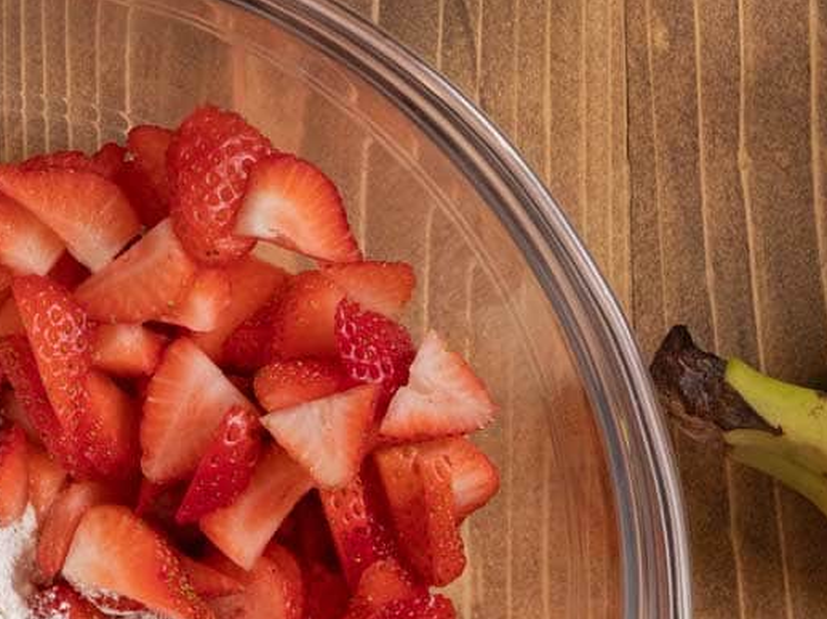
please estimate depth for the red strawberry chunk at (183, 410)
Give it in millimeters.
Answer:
464 millimeters
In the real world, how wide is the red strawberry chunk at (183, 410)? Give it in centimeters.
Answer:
1.3 centimeters
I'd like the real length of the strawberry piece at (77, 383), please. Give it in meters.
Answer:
0.035 meters
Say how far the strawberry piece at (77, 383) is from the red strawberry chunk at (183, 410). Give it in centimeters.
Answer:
1.9 centimeters
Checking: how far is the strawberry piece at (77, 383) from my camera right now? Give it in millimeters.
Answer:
457 millimeters
